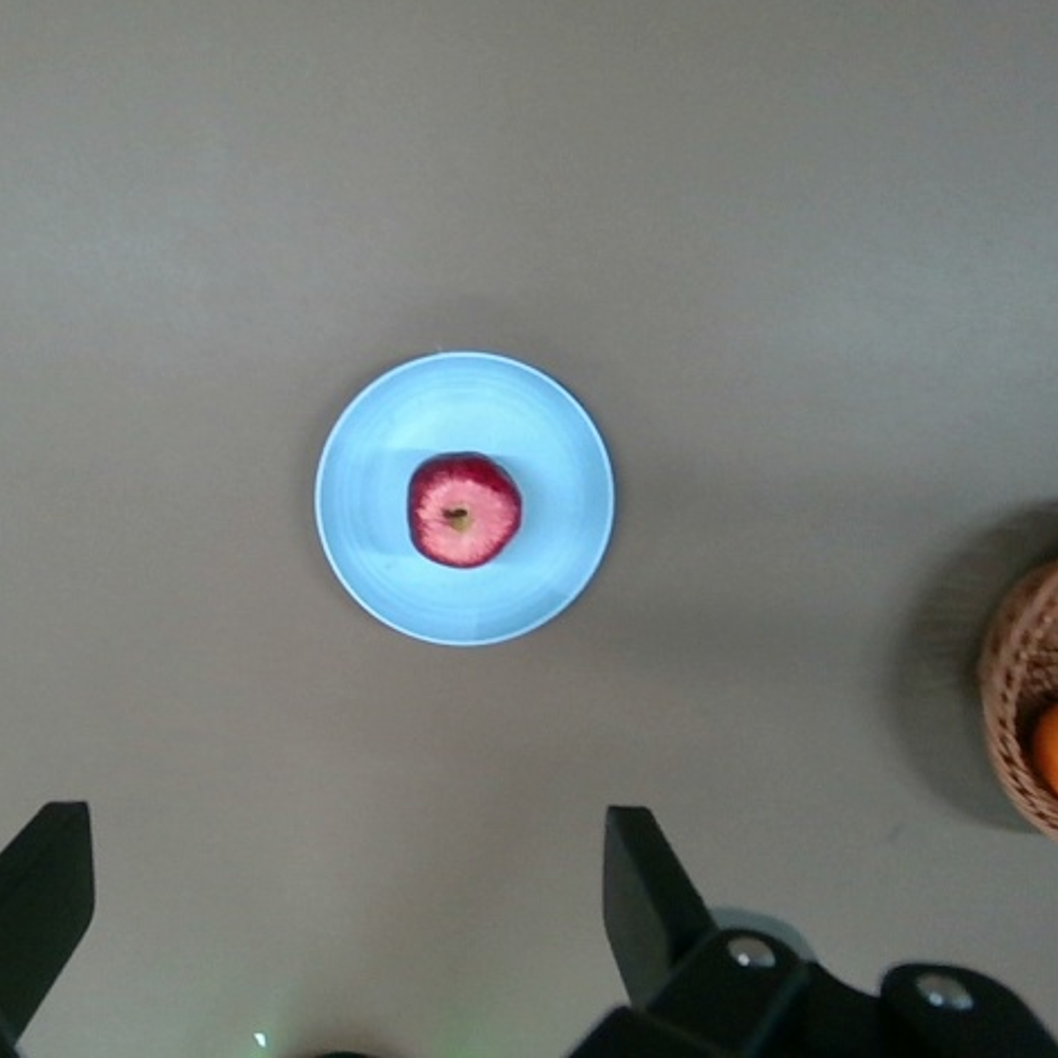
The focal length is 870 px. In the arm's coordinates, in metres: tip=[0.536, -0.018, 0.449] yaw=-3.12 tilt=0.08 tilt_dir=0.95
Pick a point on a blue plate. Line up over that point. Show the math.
Blue plate: at (374, 522)
Where the gripper would land: (416, 535)
Error right in the picture ~ -0.032 m
Error up in the picture ~ -0.002 m
Picture right, in the arm's axes = (cos(yaw), sin(yaw)) = (cos(-3.12), sin(-3.12)) = (-1.000, -0.022)
Picture up, in the arm's axes = (-sin(yaw), cos(yaw)) = (0.022, -1.000)
Move = error right * picture right + error up * picture up = -0.032 * (-1.000, -0.022) + (-0.002) * (0.022, -1.000) = (0.032, 0.003) m
Target = tip + move = (0.536, -0.018) + (0.032, 0.003) = (0.568, -0.015) m
Length of the move = sqrt(0.032**2 + 0.003**2) = 0.032 m
Lined up before the move (within 0.02 m)? 0.032 >= 0.02, so no
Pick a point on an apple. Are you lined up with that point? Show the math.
Apple: at (463, 511)
Where the gripper would land: (416, 535)
Error right in the picture ~ 0.029 m
Error up in the picture ~ 0.014 m
Picture right, in the arm's axes = (cos(yaw), sin(yaw)) = (cos(-3.12), sin(-3.12)) = (-1.000, -0.022)
Picture up, in the arm's axes = (-sin(yaw), cos(yaw)) = (0.022, -1.000)
Move = error right * picture right + error up * picture up = 0.029 * (-1.000, -0.022) + 0.014 * (0.022, -1.000) = (-0.029, -0.015) m
Target = tip + move = (0.536, -0.018) + (-0.029, -0.015) = (0.507, -0.033) m
Length of the move = sqrt((-0.029)**2 + (-0.015)**2) = 0.033 m
Lined up (within 0.02 m)? 0.033 >= 0.02, so no
